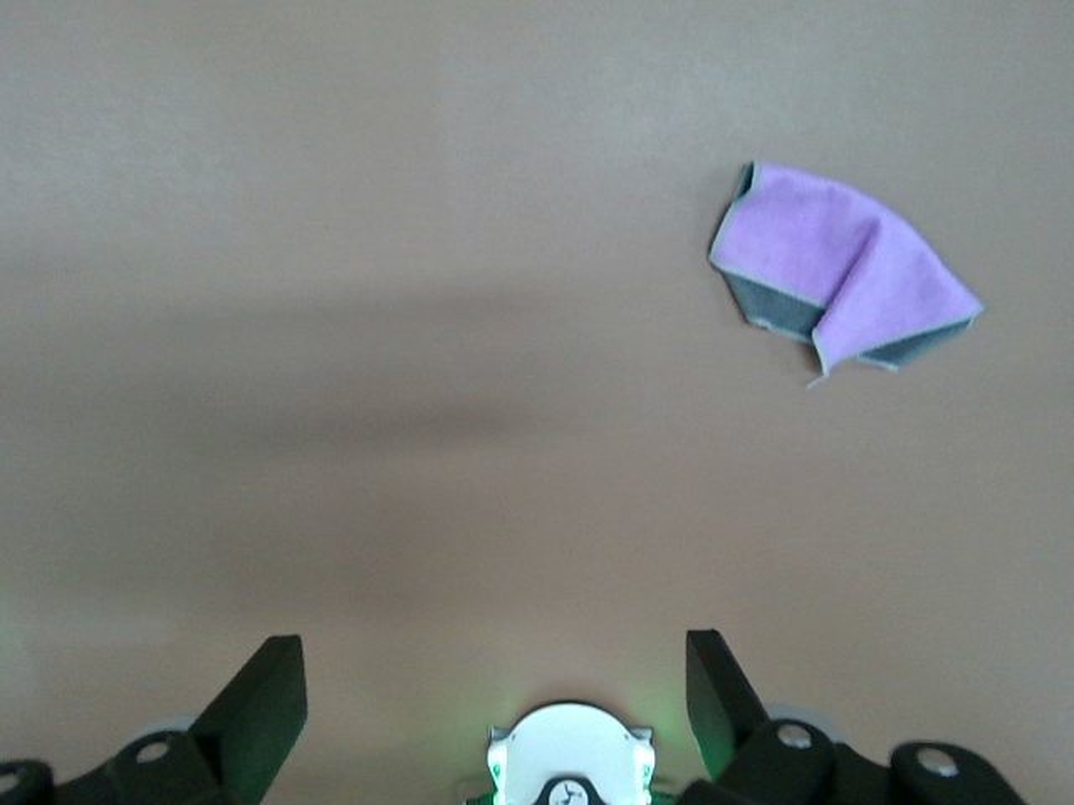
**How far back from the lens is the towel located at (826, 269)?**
Close to 55.0 cm.

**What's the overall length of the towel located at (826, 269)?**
22.3 cm.

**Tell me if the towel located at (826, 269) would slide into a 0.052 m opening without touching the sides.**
nope

